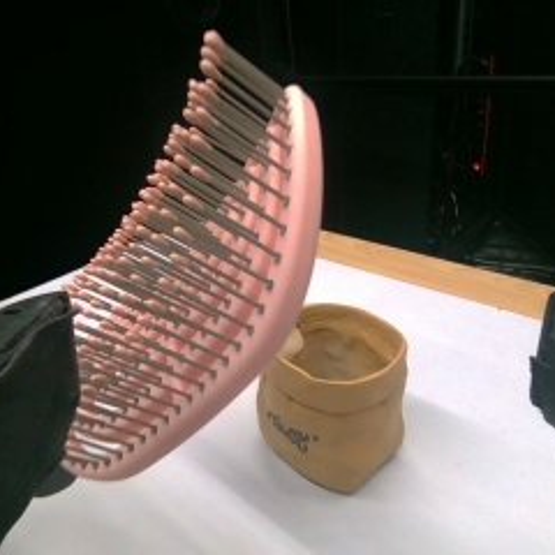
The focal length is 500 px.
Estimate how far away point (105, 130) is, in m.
1.261
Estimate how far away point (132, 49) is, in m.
1.243
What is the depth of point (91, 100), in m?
1.215
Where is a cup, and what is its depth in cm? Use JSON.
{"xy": [334, 394], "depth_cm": 23.5}
